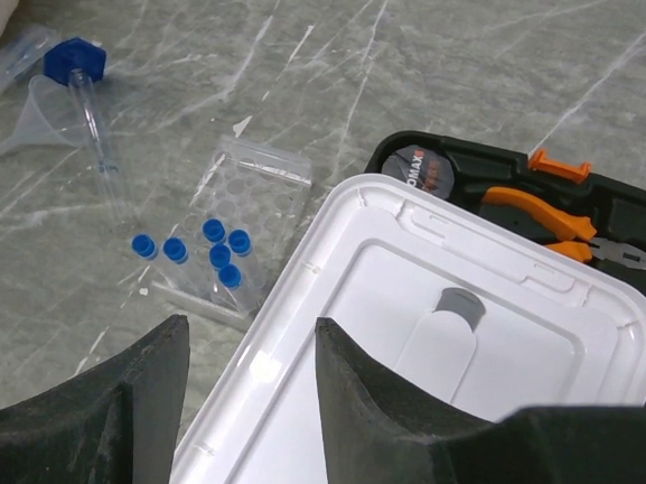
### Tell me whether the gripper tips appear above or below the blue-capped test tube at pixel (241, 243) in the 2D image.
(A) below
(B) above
(A)

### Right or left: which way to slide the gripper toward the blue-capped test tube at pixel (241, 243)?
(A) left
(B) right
(A)

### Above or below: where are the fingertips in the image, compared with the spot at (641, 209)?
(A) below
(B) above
(A)

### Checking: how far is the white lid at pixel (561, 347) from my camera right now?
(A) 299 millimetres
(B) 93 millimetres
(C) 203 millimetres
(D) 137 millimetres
(A)

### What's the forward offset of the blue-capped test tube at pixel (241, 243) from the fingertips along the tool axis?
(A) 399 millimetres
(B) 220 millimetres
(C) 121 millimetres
(C)

